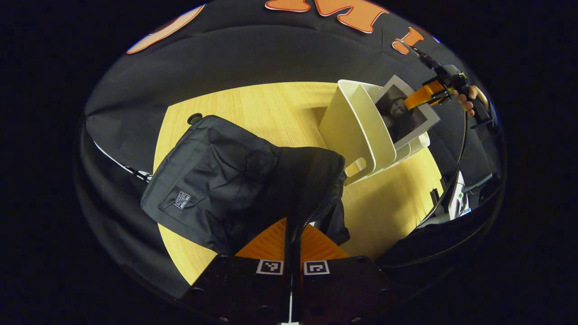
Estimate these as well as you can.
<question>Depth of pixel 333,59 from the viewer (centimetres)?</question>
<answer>approx. 41.4 centimetres</answer>
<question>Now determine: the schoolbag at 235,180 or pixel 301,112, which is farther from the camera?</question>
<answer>pixel 301,112</answer>
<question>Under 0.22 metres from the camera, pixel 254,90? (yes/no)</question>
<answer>no</answer>
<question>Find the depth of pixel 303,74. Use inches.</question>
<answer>approx. 19.9 inches</answer>
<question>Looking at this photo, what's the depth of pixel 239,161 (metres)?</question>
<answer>approx. 0.313 metres</answer>
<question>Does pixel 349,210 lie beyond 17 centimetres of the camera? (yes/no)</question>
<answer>yes</answer>
